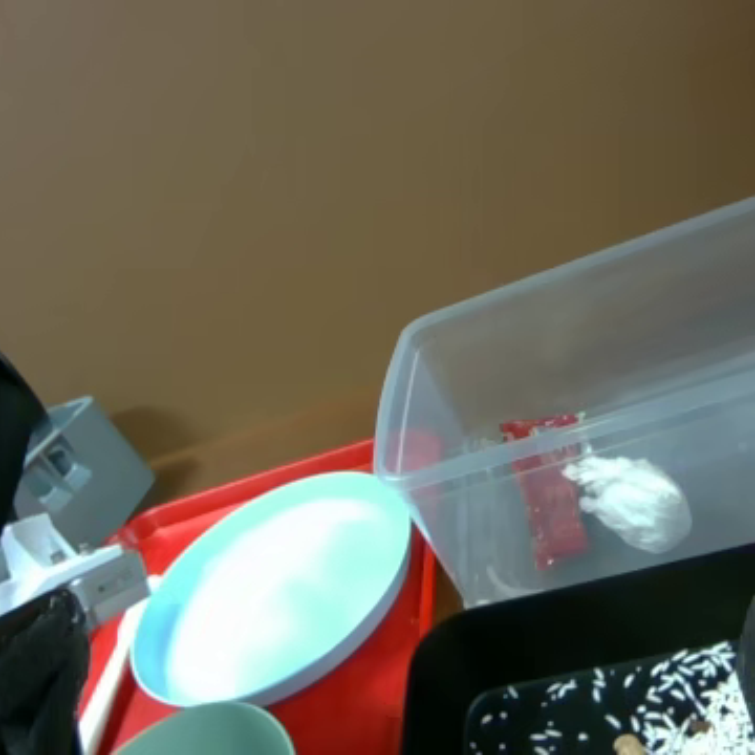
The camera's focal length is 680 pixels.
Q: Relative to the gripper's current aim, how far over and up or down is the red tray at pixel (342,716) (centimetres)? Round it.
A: 3 left, 21 down
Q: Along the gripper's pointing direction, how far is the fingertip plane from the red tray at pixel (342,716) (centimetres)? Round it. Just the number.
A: 15
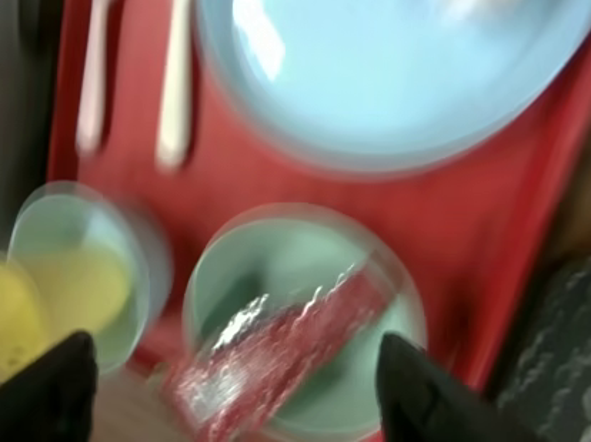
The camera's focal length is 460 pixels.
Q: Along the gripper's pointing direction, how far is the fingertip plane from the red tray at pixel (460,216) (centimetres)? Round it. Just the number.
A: 13
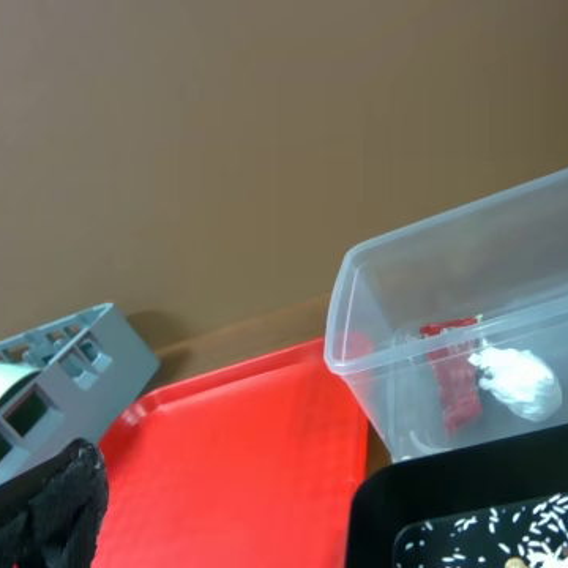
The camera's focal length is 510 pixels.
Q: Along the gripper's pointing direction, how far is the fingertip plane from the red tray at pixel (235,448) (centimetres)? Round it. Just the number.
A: 26
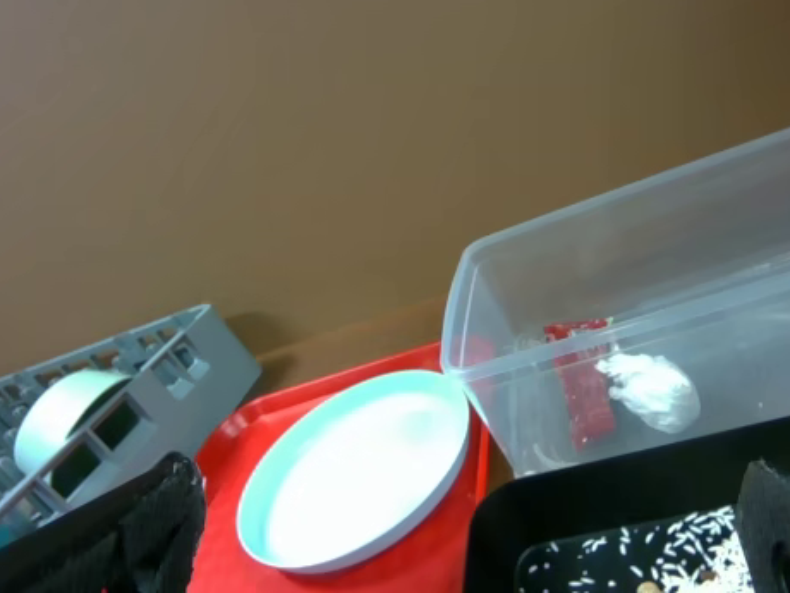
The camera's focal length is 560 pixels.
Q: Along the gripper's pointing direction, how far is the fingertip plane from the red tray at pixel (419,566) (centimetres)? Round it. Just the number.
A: 15
